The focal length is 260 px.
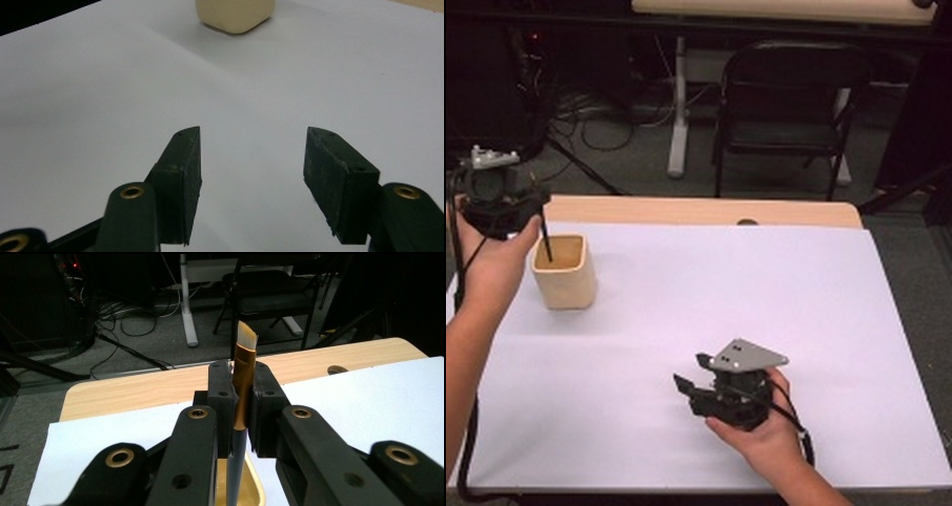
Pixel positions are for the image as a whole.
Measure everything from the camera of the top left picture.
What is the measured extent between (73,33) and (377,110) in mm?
385

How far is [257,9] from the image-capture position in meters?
0.31

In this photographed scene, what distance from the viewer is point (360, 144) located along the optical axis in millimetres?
193

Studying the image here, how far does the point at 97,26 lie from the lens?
0.37 m

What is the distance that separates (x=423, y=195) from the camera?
0.06 metres

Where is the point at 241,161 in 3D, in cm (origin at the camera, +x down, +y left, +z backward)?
(2.6, -1.4, -19.4)

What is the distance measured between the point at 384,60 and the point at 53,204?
0.32 metres

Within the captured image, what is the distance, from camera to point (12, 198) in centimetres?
19.2

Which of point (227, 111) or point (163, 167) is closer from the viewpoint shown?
point (163, 167)

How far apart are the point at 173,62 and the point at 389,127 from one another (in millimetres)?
220

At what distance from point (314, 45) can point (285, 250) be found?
0.23 meters

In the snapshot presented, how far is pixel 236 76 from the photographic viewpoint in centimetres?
26.6

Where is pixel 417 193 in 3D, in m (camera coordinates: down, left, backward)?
(0.017, -0.050, -0.065)

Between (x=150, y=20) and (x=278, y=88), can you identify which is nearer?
(x=278, y=88)

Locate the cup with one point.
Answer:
(235, 7)

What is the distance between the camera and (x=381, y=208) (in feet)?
0.21

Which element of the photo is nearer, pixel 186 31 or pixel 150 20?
pixel 186 31

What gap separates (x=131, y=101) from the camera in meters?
0.26
